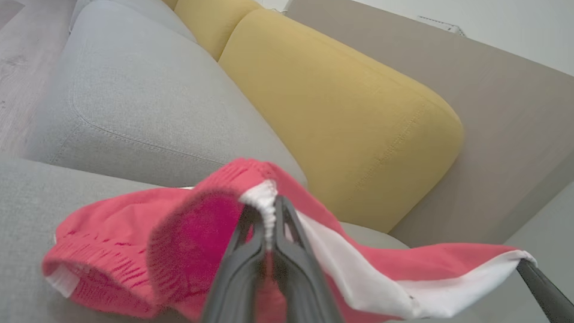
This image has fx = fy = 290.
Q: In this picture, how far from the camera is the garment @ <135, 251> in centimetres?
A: roughly 15.5 cm
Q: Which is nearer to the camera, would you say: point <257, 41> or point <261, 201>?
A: point <261, 201>
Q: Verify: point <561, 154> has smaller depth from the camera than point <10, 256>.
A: no
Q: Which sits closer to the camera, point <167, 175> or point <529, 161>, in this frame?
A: point <167, 175>
